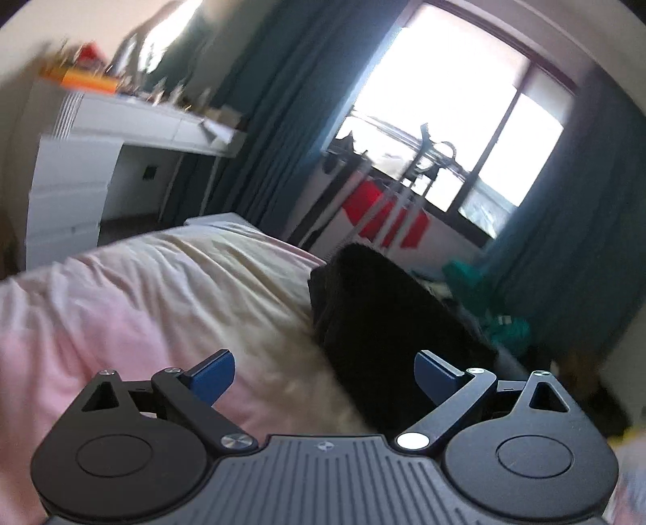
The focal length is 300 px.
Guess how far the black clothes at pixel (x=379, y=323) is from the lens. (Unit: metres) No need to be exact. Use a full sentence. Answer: The camera sees the black clothes at pixel (x=379, y=323) at a depth of 0.38 metres.
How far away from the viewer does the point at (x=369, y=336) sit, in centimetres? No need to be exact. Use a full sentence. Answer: Looking through the camera, the point at (x=369, y=336) is about 38 centimetres away.
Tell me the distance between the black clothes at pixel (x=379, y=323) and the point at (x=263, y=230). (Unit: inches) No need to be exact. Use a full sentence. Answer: The real-world distance between the black clothes at pixel (x=379, y=323) and the point at (x=263, y=230) is approximately 60 inches.
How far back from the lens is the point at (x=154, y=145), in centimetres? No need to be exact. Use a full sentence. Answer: Seen from the camera, the point at (x=154, y=145) lies at a depth of 102 centimetres.
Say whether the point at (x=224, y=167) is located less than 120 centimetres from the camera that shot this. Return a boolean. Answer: false
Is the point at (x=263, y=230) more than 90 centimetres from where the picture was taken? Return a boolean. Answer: true
